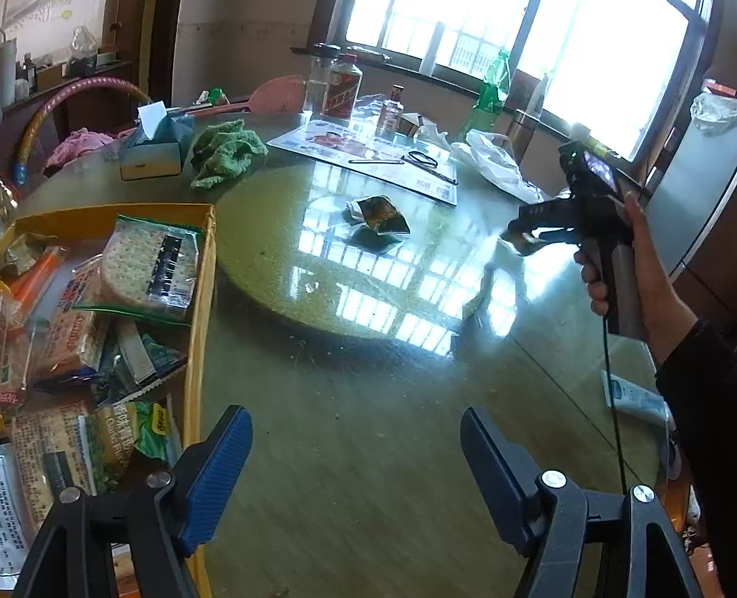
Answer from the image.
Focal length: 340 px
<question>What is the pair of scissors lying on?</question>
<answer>A printed sheet on the table</answer>
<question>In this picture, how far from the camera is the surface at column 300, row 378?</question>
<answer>25.6 centimetres</answer>
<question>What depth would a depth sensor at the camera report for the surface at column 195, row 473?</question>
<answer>7.3 centimetres</answer>
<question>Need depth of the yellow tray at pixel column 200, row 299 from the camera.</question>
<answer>19.5 centimetres</answer>
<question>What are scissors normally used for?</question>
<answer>They are used for cutting things such as paper, string or packaging.</answer>
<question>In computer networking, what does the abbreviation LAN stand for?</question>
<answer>Local area network</answer>
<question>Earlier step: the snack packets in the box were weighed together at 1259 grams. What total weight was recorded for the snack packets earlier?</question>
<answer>The recorded total weight was 1259 grams.</answer>
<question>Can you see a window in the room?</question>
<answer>Yes, there is a window.</answer>
